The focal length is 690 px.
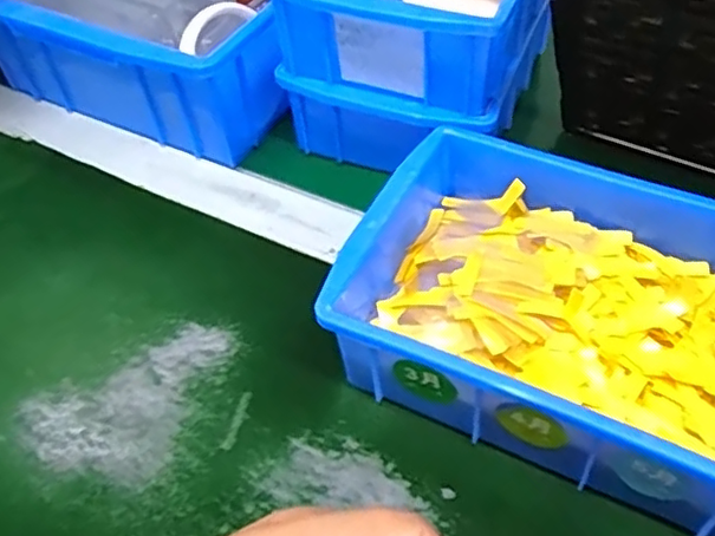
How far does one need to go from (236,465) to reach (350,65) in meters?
0.209

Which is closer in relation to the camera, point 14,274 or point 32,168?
point 14,274

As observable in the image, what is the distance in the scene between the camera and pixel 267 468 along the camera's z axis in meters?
0.312

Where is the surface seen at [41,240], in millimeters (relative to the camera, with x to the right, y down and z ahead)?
(-176, -17, 403)

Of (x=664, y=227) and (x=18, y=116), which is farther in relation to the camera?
(x=18, y=116)

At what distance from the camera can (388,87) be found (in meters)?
0.371

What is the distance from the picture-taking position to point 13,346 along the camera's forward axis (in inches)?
14.07

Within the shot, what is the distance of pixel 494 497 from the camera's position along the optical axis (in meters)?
0.294

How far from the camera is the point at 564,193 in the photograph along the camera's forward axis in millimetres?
339

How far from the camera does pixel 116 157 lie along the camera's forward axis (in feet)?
1.468

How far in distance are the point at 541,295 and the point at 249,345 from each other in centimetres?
14.5

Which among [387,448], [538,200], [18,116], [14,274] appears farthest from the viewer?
[18,116]

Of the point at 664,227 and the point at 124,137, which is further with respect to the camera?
the point at 124,137

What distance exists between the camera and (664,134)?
1.314ft

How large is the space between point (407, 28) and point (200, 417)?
208mm

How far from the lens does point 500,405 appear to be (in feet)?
0.909

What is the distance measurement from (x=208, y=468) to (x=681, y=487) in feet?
0.630

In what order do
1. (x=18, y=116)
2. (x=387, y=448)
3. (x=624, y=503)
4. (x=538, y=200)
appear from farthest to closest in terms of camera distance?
1. (x=18, y=116)
2. (x=538, y=200)
3. (x=387, y=448)
4. (x=624, y=503)

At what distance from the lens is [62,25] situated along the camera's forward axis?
39.5 cm

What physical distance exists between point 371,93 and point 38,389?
0.222m

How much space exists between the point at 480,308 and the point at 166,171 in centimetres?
23.1

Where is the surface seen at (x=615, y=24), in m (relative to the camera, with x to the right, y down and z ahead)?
(0.120, -0.113, 0.308)

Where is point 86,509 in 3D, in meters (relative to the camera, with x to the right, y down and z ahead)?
(-0.111, 0.099, 0.305)
